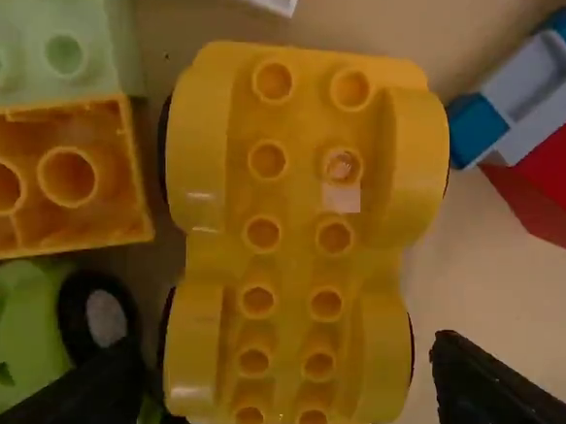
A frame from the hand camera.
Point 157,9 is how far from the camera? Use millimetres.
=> ~95 mm
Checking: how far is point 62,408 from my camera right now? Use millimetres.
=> ~62 mm
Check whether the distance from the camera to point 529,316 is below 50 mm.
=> no
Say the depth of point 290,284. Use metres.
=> ~0.085 m
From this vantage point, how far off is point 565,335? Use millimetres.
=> ~120 mm
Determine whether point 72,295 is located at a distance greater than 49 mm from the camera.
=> yes
